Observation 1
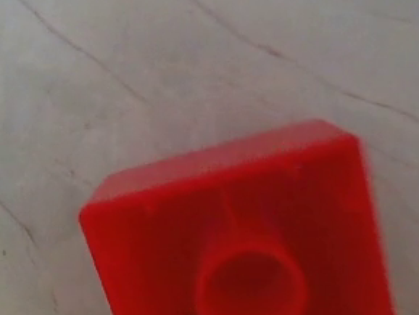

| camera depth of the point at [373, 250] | 7 cm |
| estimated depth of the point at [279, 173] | 6 cm |
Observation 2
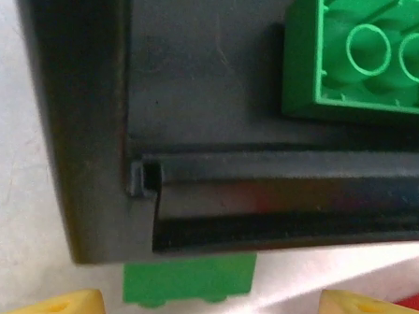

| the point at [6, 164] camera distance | 10 cm |
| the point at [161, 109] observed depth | 10 cm |
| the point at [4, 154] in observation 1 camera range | 8 cm |
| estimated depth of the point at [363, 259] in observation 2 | 12 cm |
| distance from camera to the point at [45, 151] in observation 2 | 10 cm |
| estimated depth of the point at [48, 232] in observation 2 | 10 cm |
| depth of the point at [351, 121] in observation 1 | 8 cm |
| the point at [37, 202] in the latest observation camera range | 10 cm |
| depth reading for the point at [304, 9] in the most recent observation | 10 cm |
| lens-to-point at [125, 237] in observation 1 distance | 7 cm |
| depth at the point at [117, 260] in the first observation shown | 7 cm |
